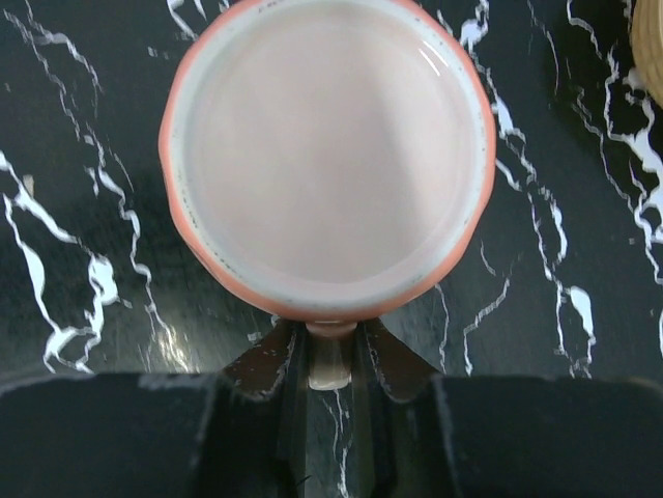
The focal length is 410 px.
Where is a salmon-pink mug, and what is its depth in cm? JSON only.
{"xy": [332, 156], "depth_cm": 8.4}
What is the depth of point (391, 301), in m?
0.092
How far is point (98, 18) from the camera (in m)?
0.164
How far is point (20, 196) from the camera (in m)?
0.170
